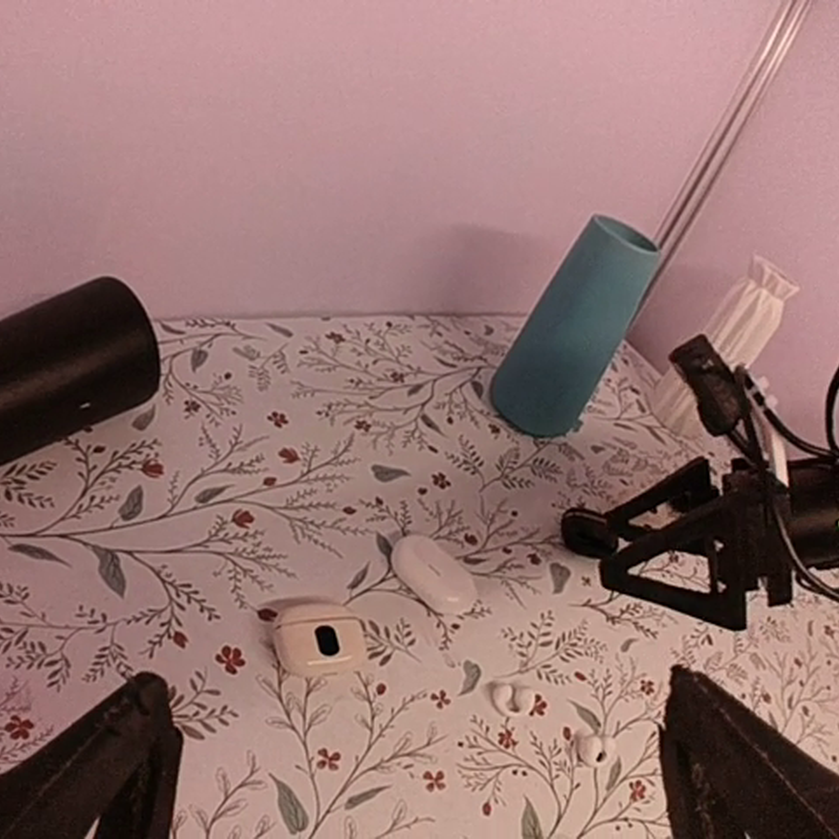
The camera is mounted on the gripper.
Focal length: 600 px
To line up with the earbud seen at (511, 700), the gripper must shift right.
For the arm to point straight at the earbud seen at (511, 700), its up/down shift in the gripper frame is 0.232 metres down.
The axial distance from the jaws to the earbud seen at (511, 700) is 0.175 metres.
